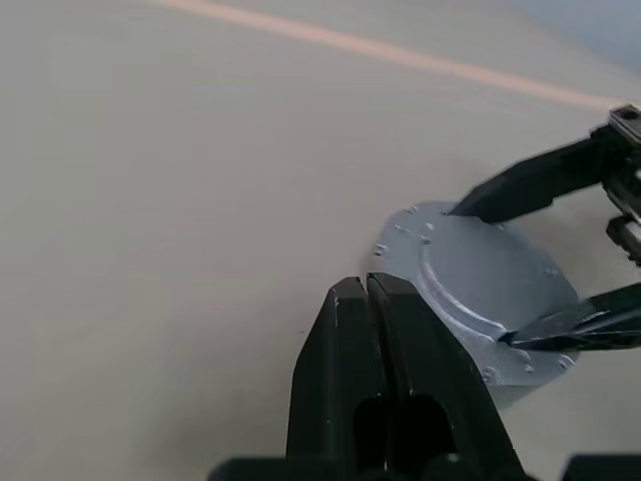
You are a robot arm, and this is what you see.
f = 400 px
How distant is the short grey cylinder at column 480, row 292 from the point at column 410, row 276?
1.1 inches
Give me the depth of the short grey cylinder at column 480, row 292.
6.1 inches
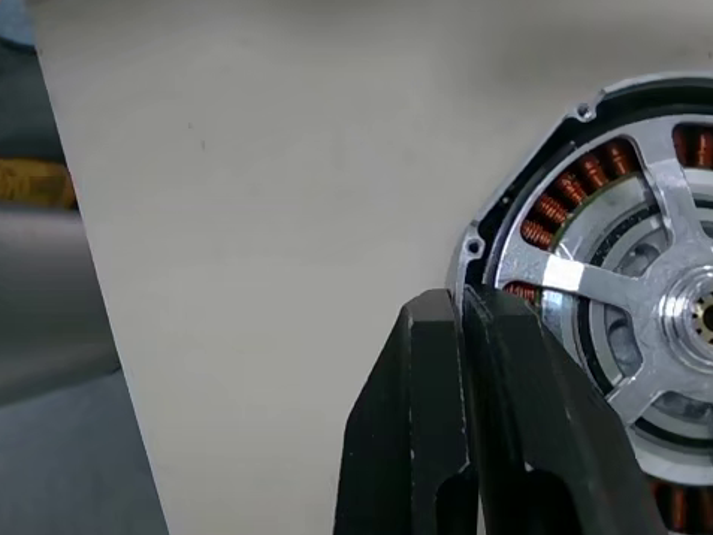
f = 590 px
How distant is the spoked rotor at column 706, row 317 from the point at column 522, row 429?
2.4 inches
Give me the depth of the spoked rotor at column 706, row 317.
4.1 inches
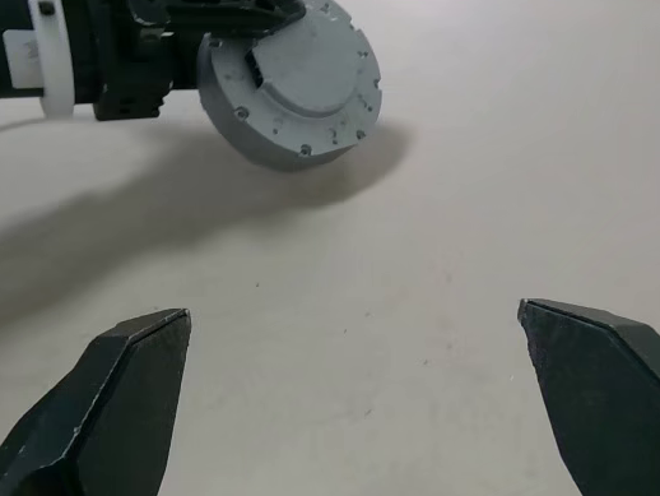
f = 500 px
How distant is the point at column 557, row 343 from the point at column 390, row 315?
4.6 inches
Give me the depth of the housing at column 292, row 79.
8.1 inches
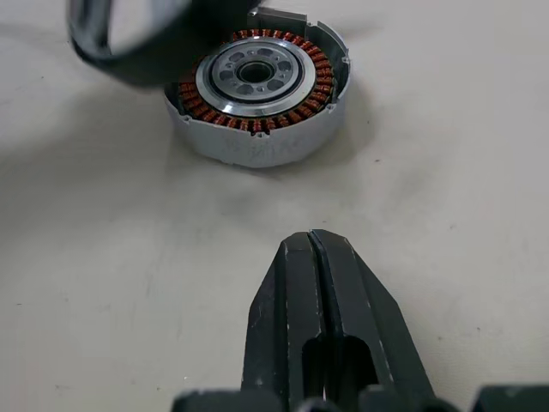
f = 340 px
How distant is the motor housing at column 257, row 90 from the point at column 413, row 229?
3.9 inches
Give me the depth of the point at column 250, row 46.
7.1 inches
